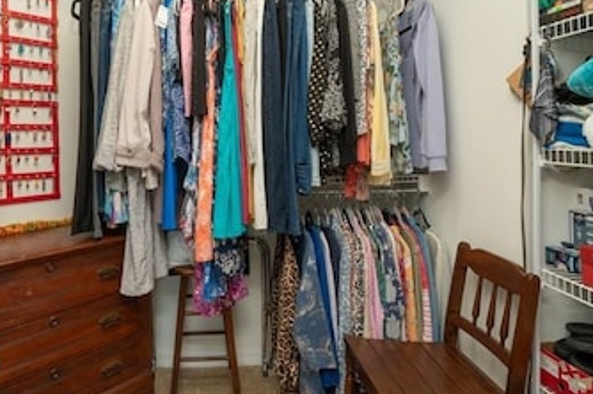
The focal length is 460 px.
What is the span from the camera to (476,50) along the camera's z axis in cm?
179

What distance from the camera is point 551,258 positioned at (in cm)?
153

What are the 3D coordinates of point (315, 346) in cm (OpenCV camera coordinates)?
(4, 57, 193)

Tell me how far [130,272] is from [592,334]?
1479mm

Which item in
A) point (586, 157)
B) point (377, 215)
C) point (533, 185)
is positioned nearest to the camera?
point (586, 157)

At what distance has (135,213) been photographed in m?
1.77

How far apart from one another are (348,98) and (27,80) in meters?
1.41

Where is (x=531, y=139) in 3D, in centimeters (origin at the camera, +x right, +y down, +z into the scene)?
(67, -19, 152)

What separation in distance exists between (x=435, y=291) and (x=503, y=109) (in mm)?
780

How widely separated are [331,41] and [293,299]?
1078 mm

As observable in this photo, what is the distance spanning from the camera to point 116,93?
5.29 feet

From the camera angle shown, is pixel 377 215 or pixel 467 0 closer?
pixel 467 0

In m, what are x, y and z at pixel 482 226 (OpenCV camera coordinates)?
(0.64, 0.08, 1.86)

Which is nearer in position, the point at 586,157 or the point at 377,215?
the point at 586,157

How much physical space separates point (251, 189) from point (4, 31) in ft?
4.15

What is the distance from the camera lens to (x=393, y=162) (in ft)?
6.64

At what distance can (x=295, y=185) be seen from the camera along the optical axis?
1804mm

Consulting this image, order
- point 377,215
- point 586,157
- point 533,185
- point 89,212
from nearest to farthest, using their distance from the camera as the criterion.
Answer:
1. point 586,157
2. point 533,185
3. point 89,212
4. point 377,215

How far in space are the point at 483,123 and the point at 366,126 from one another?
0.40m

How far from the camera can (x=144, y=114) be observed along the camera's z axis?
161 centimetres

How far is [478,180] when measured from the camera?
72.9 inches

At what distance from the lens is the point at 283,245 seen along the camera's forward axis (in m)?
2.06
